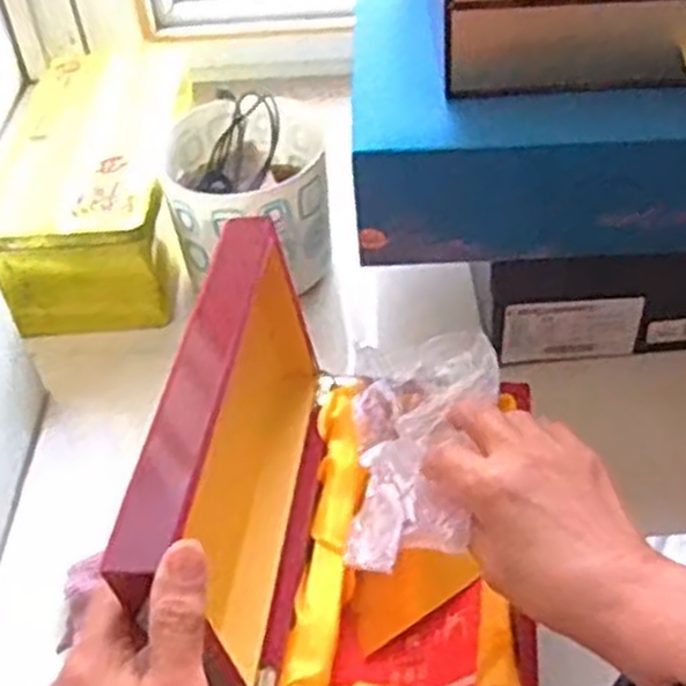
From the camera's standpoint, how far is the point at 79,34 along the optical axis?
3.064 ft

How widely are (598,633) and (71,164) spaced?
0.534 m

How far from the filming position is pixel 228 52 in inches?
37.47

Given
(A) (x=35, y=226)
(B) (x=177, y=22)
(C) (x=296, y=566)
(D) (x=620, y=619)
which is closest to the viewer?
(D) (x=620, y=619)

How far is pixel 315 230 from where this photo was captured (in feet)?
2.332

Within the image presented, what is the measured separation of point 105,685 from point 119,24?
735 mm

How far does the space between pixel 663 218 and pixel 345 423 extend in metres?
0.242

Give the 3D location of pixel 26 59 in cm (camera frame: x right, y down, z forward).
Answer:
(-32.0, -28.9, 93.1)

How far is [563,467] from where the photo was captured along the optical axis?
16.79 inches

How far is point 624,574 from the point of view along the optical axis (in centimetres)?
39.4

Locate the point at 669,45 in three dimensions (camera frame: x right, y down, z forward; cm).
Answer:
(20.1, -18.4, 53.2)

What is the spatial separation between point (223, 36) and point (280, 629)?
2.188 ft

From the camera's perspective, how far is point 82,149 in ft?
2.409

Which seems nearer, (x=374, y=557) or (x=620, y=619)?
(x=620, y=619)

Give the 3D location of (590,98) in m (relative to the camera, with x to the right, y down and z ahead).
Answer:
(0.156, -0.154, 0.550)

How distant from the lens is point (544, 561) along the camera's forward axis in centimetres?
40.6

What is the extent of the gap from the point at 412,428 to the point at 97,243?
0.289 m

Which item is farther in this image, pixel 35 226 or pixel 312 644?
pixel 35 226

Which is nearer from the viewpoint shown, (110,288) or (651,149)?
(651,149)

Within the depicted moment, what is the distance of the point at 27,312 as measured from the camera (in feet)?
2.329

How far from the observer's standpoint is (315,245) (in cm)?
72.3

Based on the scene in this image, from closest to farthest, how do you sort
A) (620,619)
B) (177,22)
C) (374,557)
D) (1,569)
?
1. (620,619)
2. (374,557)
3. (1,569)
4. (177,22)

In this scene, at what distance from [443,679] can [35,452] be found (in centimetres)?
32.6
